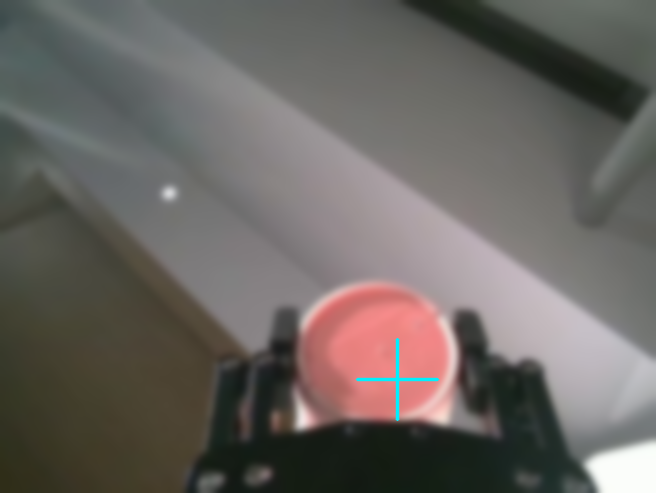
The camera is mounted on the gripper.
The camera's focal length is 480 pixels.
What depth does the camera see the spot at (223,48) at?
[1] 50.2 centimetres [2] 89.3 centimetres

[2]

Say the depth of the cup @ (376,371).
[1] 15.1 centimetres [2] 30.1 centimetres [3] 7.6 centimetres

[1]

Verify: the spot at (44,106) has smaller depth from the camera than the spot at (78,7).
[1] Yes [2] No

[2]

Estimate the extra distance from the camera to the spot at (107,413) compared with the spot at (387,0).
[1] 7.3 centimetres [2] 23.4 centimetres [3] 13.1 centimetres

[2]

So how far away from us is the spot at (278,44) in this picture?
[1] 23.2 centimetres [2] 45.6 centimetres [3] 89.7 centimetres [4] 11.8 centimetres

[3]

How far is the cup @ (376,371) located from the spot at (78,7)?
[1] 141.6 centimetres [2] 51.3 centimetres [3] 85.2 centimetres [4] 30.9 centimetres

[1]

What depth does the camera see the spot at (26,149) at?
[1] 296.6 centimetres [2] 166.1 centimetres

[2]

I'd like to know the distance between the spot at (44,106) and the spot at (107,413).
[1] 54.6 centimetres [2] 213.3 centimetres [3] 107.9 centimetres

[3]

